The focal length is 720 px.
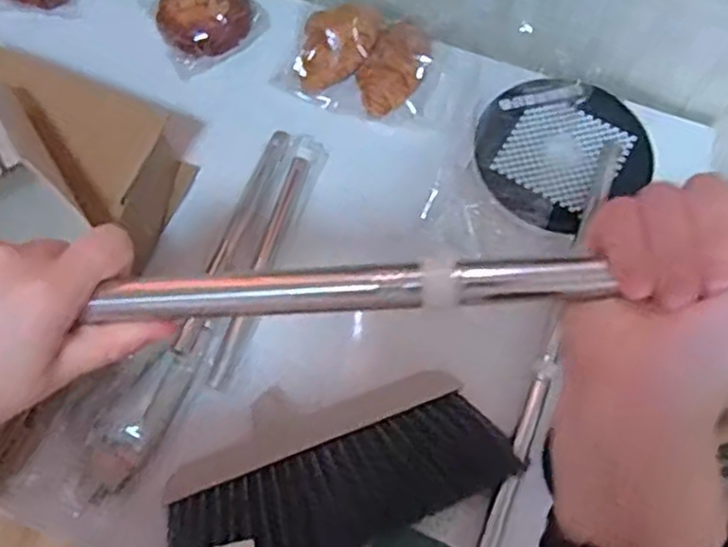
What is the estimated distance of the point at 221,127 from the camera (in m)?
0.756

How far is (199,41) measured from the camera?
0.755 meters

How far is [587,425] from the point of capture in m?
0.276

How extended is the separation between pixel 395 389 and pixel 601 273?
40.7 cm

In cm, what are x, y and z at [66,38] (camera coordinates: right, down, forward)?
(-34.5, -27.4, 80.3)

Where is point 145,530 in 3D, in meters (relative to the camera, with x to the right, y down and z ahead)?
(-0.178, 0.204, 0.610)

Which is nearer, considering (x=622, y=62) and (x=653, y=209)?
(x=653, y=209)

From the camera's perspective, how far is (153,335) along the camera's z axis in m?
0.304

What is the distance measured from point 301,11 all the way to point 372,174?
0.198 m

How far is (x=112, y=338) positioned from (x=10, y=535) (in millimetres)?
382

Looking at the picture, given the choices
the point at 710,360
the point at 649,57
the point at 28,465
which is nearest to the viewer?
the point at 710,360

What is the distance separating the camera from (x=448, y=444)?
62.5 cm

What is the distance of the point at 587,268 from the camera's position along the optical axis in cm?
27.9

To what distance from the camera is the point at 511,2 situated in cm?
72.4

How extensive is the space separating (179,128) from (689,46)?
1.710ft

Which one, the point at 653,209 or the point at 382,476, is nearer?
the point at 653,209

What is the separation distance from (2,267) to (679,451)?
25.6 centimetres

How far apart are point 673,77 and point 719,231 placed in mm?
541

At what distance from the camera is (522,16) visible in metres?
0.734

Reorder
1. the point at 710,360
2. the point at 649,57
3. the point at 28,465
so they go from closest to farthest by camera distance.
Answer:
1. the point at 710,360
2. the point at 28,465
3. the point at 649,57

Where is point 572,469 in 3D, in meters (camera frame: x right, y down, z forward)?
(0.078, 0.071, 0.281)

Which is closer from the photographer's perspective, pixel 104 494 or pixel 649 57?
pixel 104 494

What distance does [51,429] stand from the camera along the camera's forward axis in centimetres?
61.8
